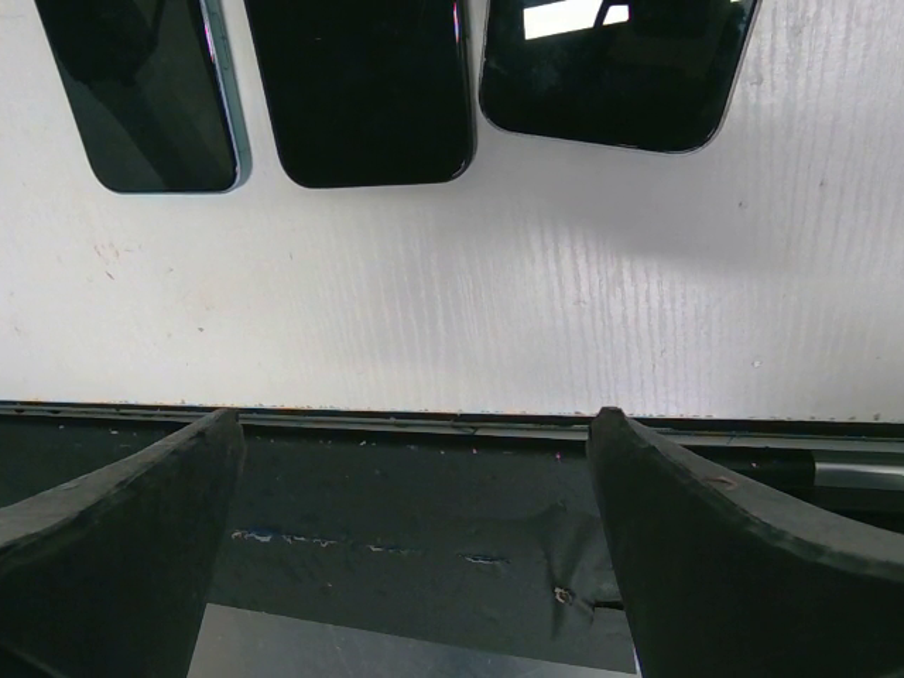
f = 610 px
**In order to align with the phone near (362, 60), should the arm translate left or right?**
left

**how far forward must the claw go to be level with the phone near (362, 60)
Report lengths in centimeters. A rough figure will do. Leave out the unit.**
11

